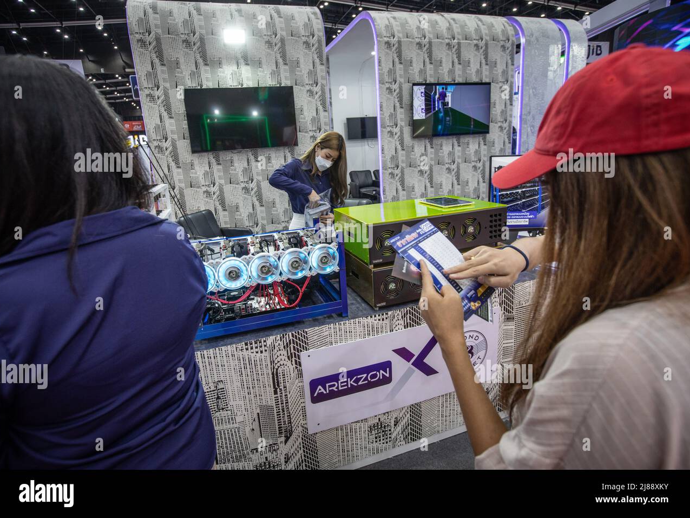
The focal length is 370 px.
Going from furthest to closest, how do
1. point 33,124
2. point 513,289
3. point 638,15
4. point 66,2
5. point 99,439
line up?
point 66,2, point 638,15, point 513,289, point 99,439, point 33,124

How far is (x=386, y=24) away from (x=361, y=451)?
5.11 meters

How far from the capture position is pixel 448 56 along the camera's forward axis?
17.3ft

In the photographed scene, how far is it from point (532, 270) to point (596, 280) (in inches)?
58.2

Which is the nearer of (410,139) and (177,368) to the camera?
(177,368)

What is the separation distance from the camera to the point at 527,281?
183cm

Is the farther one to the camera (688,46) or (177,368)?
(688,46)

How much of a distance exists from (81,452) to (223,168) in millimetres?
4394

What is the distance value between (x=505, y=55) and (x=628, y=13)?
224 centimetres

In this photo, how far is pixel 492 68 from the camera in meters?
5.50

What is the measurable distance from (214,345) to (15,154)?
965 mm

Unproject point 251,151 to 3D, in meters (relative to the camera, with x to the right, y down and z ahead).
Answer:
(-1.22, -1.40, 4.78)

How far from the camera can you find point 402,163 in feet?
17.7

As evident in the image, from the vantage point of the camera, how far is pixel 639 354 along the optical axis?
465 mm

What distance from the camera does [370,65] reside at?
296 inches

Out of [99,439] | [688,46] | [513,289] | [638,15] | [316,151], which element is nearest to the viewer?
[99,439]

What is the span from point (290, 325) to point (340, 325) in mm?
206

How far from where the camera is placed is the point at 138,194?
805mm

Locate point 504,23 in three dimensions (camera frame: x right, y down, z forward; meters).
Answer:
(2.37, -3.49, 5.46)

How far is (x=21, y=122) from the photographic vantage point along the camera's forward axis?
1.90 ft

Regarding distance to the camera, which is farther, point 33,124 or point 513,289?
point 513,289

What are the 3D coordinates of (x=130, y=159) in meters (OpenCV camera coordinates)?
(-0.45, -0.21, 0.76)

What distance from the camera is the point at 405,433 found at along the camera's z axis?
185cm
